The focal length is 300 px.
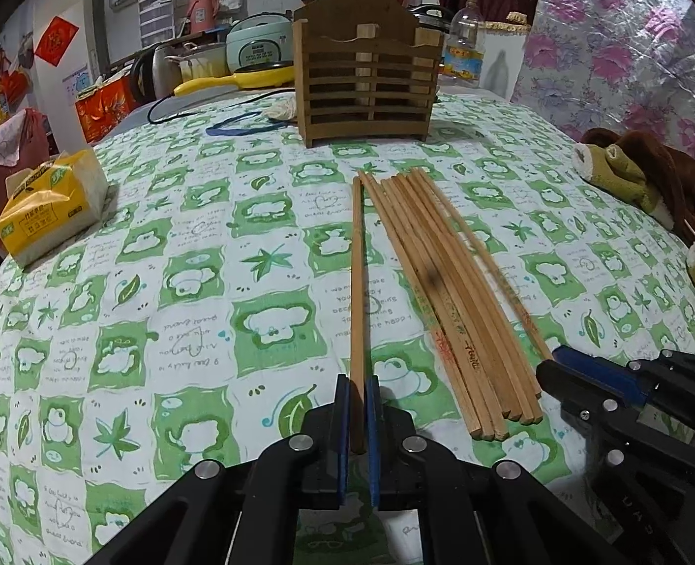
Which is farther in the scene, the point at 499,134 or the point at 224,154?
the point at 499,134

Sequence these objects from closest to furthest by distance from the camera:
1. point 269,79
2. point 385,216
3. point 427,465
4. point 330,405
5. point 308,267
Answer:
point 427,465 → point 330,405 → point 308,267 → point 385,216 → point 269,79

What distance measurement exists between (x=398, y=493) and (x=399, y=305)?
0.106 m

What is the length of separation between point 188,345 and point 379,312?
100 millimetres

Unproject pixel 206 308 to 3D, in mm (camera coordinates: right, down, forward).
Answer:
(-77, 13, 152)

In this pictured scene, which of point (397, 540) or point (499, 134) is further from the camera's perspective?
point (499, 134)

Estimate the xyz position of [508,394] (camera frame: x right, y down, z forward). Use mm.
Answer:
(75, 51, 120)

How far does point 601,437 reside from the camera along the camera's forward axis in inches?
3.07

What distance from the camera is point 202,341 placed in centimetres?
13.9

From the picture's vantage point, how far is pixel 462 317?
149 mm

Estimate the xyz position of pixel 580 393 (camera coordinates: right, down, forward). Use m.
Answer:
(0.104, 0.047, 0.098)

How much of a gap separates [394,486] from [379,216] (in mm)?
173

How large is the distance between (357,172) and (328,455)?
226 mm

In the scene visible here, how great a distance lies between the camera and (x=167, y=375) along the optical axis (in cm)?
12.4

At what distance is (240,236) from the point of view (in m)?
0.192

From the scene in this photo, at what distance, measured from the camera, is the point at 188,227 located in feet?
0.654

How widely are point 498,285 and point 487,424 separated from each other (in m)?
0.090

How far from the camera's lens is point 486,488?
58 mm

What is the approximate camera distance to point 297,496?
60mm

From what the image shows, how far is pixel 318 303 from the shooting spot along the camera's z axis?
0.157m

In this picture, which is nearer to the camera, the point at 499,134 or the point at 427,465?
the point at 427,465

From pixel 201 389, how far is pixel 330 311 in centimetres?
7.5

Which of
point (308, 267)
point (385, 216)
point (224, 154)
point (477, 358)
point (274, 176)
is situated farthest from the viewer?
point (224, 154)
